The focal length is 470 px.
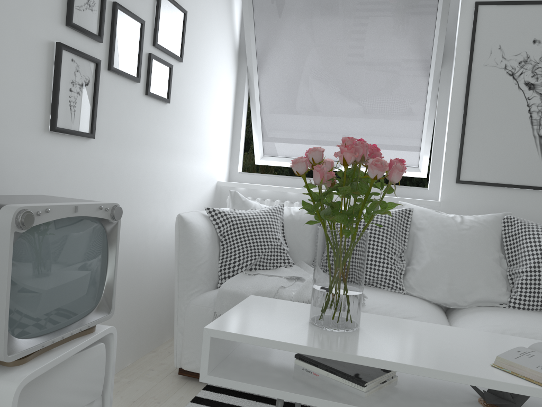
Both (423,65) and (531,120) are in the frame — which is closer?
(531,120)

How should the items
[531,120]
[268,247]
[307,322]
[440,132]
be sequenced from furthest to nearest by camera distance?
1. [440,132]
2. [531,120]
3. [268,247]
4. [307,322]

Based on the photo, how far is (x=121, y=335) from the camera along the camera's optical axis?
2197 mm

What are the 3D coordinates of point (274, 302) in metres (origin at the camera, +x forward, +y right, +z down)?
(1.71, 0.01, 0.36)

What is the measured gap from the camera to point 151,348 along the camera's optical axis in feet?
8.19

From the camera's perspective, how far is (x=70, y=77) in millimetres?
1685

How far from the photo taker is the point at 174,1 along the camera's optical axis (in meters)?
2.34

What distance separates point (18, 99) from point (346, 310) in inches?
47.9

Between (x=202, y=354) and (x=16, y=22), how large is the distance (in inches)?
45.6

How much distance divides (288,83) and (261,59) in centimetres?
25

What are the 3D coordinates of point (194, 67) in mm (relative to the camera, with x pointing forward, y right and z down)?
(2658, -433, -772)

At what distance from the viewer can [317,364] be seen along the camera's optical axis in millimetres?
1419

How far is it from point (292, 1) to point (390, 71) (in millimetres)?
779

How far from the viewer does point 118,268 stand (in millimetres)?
2120

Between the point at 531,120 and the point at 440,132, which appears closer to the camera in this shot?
the point at 531,120

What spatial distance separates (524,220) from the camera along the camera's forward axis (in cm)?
245

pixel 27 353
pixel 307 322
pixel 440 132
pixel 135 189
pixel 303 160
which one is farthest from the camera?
pixel 440 132

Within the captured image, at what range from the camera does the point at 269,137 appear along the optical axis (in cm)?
359

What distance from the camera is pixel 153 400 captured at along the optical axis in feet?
6.43

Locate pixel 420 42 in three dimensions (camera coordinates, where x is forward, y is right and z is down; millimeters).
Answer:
(2944, 938, -1008)

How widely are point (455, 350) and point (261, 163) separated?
252cm

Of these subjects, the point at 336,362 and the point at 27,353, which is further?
the point at 336,362

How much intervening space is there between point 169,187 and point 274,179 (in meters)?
0.95
